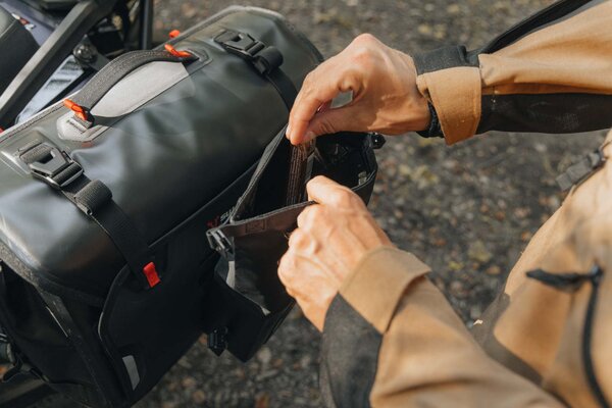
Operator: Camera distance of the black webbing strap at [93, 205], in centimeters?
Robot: 83
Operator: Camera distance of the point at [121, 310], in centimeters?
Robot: 90
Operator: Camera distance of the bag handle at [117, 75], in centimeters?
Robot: 88
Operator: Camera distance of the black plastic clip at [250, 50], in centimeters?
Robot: 100
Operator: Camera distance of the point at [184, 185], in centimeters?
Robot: 90
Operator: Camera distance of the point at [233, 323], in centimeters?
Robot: 100
